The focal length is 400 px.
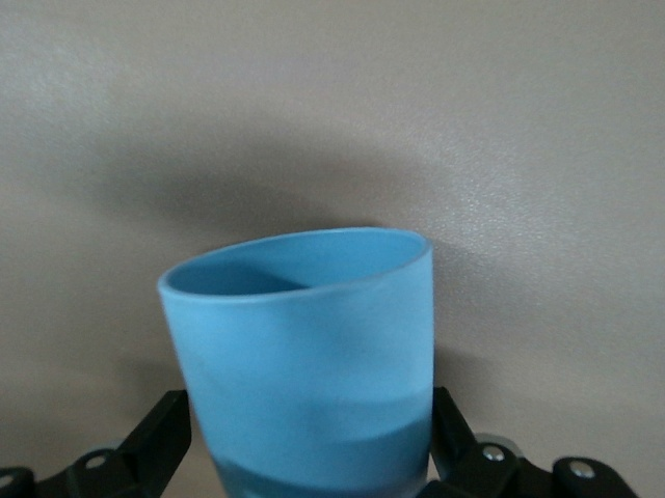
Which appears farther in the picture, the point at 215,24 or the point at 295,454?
the point at 215,24

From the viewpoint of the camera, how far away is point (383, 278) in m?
0.093

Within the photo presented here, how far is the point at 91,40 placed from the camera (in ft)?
0.489

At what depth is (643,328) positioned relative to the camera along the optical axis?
15.2 cm

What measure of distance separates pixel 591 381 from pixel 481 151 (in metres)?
0.100

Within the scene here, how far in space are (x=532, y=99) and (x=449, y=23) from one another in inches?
1.58

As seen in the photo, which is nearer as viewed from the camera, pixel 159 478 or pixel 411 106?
pixel 159 478

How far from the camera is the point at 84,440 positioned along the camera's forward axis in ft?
0.569

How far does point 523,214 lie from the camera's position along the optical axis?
14.9 cm

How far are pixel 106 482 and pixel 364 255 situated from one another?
0.326 feet

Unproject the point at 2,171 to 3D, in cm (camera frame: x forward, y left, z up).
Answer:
(15.8, 13.2, 3.1)

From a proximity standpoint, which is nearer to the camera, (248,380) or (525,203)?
(248,380)

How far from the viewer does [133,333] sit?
16.5 cm

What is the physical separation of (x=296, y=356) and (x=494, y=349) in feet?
0.319

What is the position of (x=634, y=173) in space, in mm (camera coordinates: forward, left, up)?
(144, -108, 28)

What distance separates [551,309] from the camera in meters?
0.153

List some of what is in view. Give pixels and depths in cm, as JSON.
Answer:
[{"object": "cup", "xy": [312, 358], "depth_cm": 9.2}]

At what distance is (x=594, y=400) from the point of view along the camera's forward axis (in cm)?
15.7
